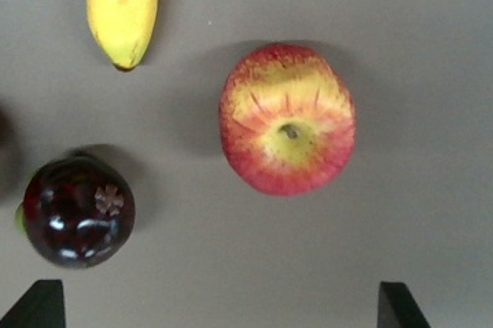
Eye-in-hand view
For the apple at (287, 118) to get to the dark cherry-like fruit at (78, 210), it must be dragged across the image to the left.
The apple at (287, 118) is the target; the vertical direction the dark cherry-like fruit at (78, 210) needs to travel in the image is up.
